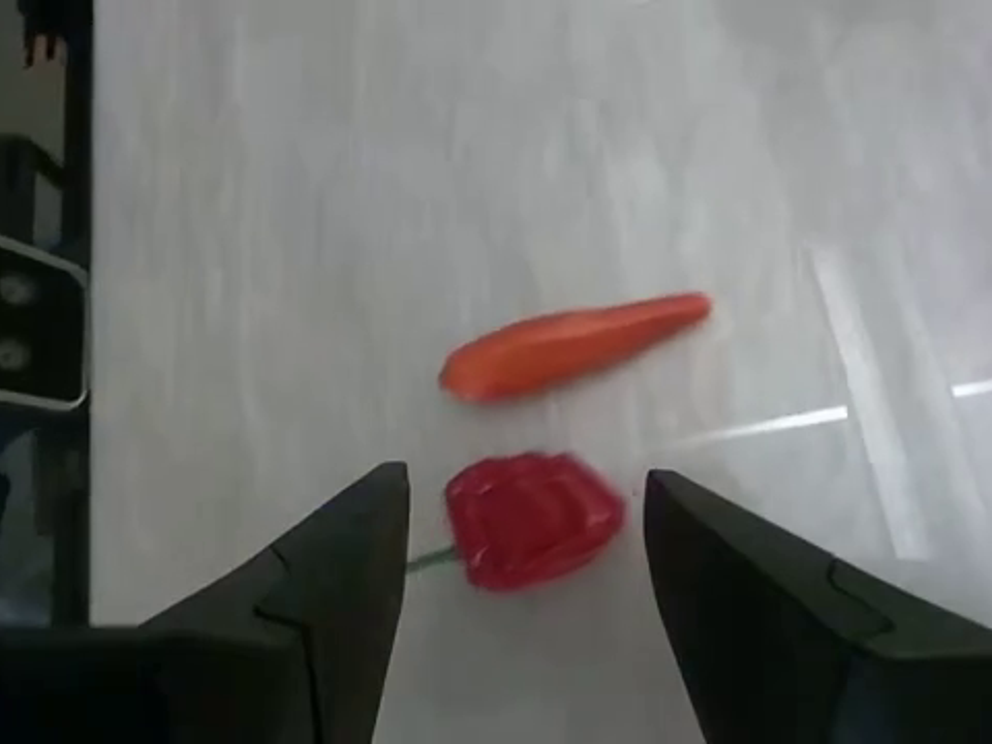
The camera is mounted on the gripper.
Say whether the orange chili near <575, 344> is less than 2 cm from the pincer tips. no
